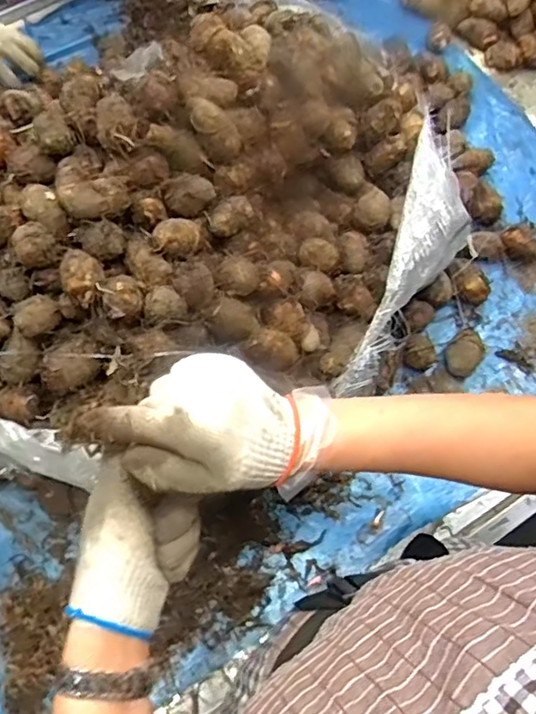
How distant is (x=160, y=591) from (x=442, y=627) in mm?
187

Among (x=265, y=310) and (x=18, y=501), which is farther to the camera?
(x=18, y=501)

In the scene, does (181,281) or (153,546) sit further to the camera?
(181,281)

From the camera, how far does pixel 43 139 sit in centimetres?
51.9

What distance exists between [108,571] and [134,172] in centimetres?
35.2

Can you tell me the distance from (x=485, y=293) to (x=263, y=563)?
0.397 m

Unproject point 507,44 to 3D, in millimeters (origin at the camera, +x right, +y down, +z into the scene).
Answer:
(348, -453, 821)

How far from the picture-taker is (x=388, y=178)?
2.040ft

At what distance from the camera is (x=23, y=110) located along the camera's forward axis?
577mm

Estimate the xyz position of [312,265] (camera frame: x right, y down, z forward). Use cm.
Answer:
(4.5, -9.2, 57.1)

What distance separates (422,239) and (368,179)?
0.371ft

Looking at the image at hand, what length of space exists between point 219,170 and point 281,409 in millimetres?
270

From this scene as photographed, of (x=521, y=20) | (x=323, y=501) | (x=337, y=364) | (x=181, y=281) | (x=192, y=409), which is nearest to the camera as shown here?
(x=192, y=409)

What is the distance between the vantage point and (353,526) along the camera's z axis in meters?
0.604

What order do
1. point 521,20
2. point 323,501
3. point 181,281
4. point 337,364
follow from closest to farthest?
point 181,281, point 337,364, point 323,501, point 521,20

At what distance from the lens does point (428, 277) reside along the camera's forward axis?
602 mm

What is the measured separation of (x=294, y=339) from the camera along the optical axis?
1.803 feet

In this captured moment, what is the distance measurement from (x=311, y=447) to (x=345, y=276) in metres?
0.236

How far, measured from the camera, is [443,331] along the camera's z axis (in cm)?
68.5

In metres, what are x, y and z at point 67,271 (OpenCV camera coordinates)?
(-0.177, -0.075, 0.498)

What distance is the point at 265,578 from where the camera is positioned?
0.586m

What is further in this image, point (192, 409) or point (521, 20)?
point (521, 20)

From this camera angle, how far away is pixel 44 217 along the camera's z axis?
513 mm
